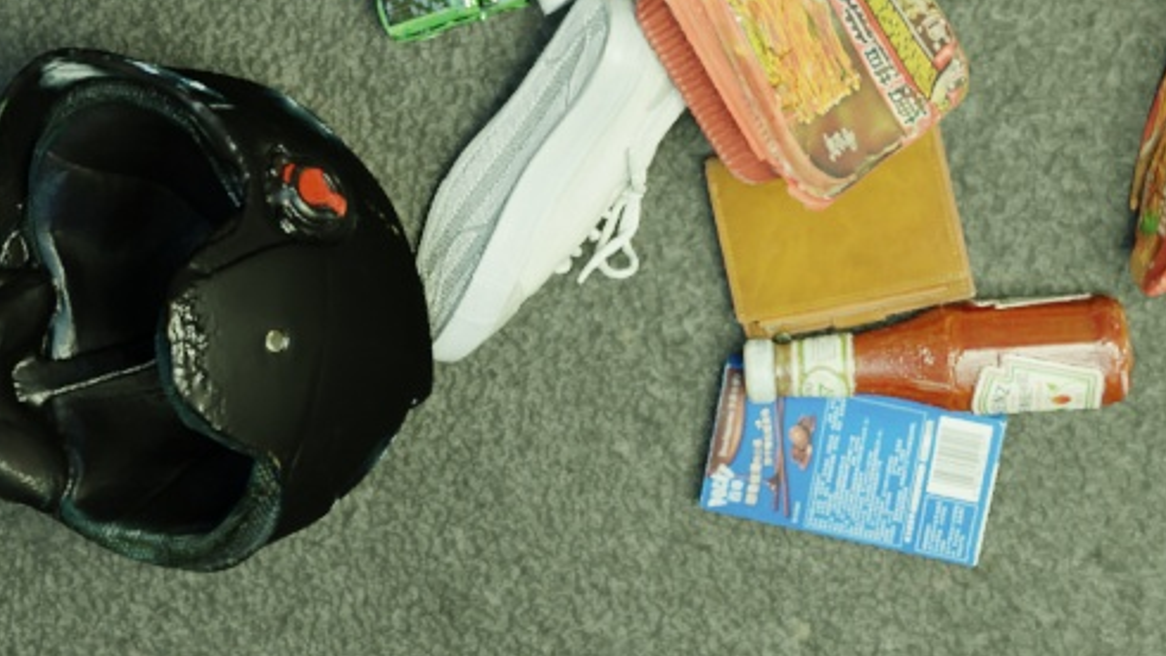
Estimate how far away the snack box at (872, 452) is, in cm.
120.5
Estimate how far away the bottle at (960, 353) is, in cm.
117.1
